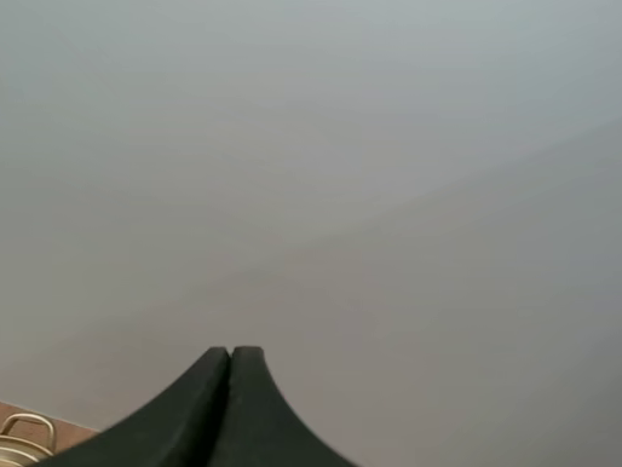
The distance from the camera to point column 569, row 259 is 45 cm.
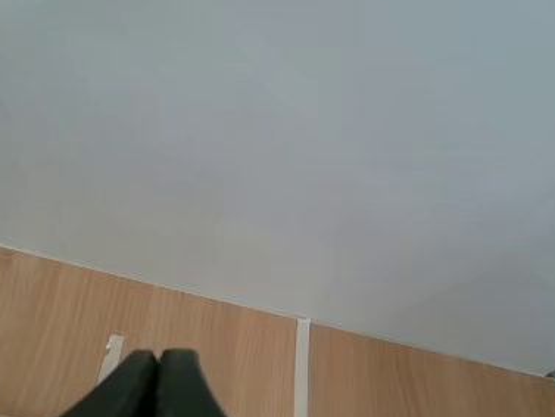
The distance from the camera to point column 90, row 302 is 48 cm.
